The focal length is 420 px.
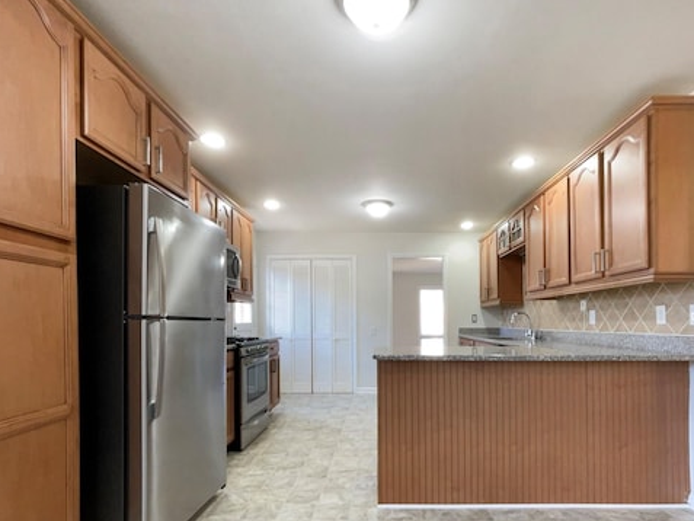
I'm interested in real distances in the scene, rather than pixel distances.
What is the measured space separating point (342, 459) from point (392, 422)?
3.37 ft

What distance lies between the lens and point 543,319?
4.27m

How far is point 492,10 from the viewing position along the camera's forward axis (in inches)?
66.3

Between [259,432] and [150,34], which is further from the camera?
[259,432]

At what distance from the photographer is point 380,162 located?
10.9 ft

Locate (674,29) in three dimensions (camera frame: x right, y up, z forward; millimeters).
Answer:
(1367, 956, 1761)

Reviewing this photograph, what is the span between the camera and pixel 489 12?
5.55 ft

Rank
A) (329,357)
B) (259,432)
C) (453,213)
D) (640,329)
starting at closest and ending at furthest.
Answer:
1. (640,329)
2. (259,432)
3. (453,213)
4. (329,357)

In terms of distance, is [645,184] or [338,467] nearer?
[645,184]

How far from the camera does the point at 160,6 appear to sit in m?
1.74

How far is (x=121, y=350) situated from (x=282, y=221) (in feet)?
12.3

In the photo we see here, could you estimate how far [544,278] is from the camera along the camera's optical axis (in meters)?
3.39

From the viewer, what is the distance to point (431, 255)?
239 inches

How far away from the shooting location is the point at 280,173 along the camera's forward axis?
361 centimetres

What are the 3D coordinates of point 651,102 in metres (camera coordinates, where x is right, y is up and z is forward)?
(1.57, 0.81, 2.15)

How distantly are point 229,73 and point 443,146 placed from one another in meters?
1.51

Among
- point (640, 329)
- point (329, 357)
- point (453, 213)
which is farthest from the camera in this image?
point (329, 357)

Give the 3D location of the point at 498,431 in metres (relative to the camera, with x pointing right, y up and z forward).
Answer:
(0.88, -1.00, 2.34)

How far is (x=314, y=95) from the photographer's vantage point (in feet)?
7.66

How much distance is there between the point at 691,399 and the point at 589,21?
2048 mm

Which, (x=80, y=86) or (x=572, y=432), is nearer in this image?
(x=80, y=86)

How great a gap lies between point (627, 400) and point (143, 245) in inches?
105

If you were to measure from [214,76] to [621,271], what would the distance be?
241 cm
